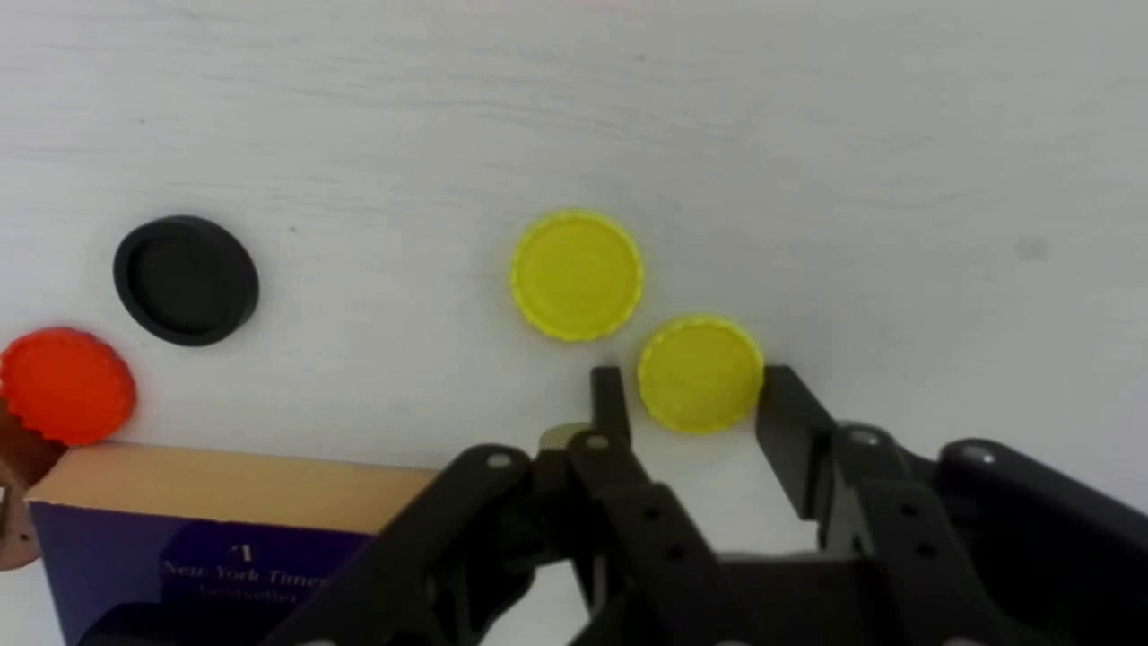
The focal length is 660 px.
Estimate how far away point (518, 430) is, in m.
0.17
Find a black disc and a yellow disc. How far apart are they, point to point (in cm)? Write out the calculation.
Black disc: pixel (186, 280), depth ~ 15.9 cm
Yellow disc: pixel (700, 373), depth ~ 16.2 cm
Gap across the image ~ 12.7 cm
Depth gap = 16.2 - 15.9 = 0.3 cm
Total distance = sqrt(gap across the image**2 + depth gap**2) = sqrt(12.7**2 + 0.3**2) = 12.7 cm
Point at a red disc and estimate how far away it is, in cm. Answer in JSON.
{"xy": [68, 387], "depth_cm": 17.0}
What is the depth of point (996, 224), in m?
0.15
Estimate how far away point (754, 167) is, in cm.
14.8
